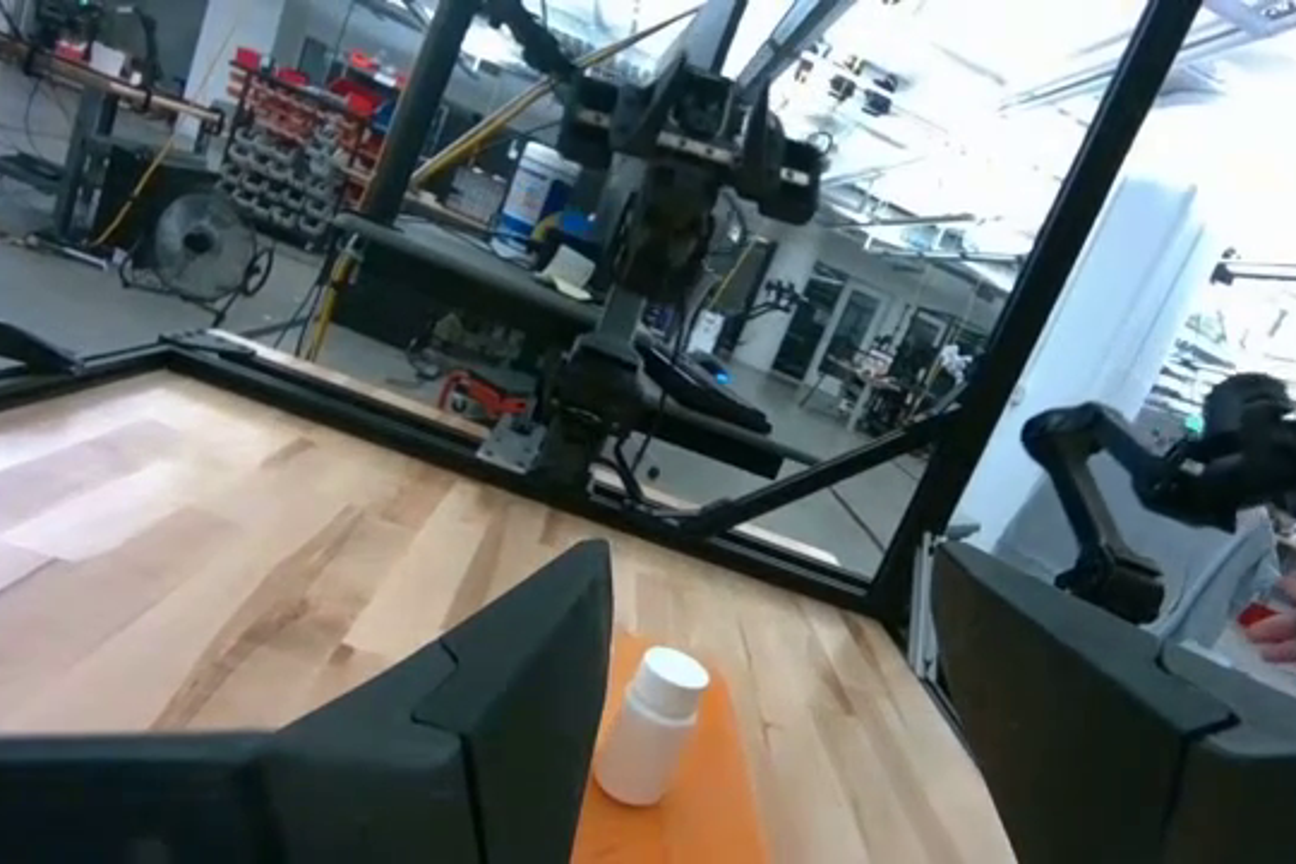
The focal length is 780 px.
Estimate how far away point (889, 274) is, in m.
4.797
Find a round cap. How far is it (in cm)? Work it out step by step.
Pixel: (668, 682)
Opposite edges: (641, 668), (699, 697)
Size in the image = √((699 − 641)² + (697 − 668)²) = 65 px
Real size ≈ 3.3 cm
Depth = focal length × real size / size in the image = 780 × 3.3 / 65 = 39.6 cm
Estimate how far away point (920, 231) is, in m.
4.723
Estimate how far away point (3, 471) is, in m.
0.441
